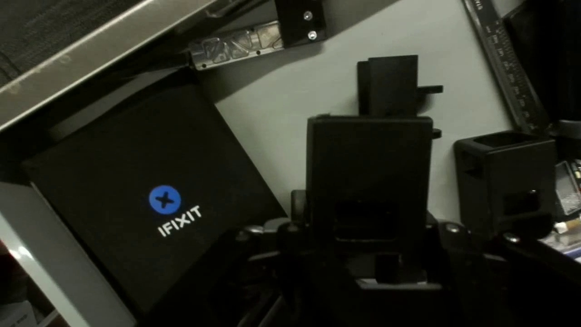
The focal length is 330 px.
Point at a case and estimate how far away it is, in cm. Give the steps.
Position in the image: (150, 168)
Edges: (80, 241), (231, 132)
Size in the image = sqrt((231 - 80)**2 + (241 - 132)**2) = 186 px
Real size ~ 13.1 cm
Depth = focal length * real size / size in the image = 330 * 13.1 / 186 = 23.2 cm
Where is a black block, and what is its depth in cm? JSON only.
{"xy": [369, 168], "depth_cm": 13.3}
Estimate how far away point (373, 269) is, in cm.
14.3
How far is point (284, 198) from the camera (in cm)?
26.5
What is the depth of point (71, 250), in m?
0.24
